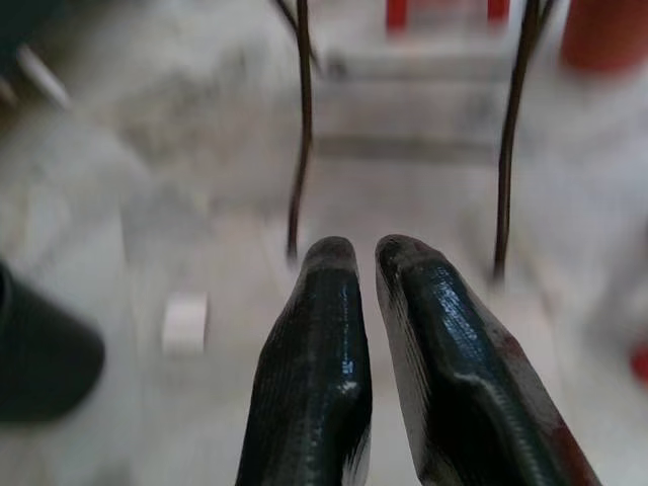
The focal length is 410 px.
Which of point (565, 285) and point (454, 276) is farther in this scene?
point (565, 285)

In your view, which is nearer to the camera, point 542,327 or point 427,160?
point 542,327

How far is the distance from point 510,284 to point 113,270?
849mm

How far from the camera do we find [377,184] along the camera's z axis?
2.986 ft

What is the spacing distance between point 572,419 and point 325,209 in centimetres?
58.3

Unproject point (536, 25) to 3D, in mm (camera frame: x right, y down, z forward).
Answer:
(302, -309, 579)

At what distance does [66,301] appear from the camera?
0.93 m

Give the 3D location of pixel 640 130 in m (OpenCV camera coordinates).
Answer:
(0.668, -0.239, 0.861)

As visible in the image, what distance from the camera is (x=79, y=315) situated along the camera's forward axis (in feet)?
2.98

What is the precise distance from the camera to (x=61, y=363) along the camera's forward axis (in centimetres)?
76.2

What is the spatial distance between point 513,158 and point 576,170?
124mm

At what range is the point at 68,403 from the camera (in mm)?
799

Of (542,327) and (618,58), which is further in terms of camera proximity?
(618,58)

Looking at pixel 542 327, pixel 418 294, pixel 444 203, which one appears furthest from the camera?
pixel 444 203

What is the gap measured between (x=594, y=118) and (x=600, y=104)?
4.5 cm

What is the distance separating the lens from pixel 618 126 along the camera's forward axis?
87.4cm

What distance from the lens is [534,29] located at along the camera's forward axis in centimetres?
58.4

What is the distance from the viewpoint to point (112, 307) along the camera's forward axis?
2.955ft

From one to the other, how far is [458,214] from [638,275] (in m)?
0.34

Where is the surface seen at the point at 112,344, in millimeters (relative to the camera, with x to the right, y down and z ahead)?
(-441, 213, 863)

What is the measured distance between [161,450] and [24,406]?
0.829 feet

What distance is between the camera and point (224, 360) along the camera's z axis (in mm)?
797

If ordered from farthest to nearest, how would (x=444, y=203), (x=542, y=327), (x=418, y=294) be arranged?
(x=444, y=203) > (x=542, y=327) > (x=418, y=294)
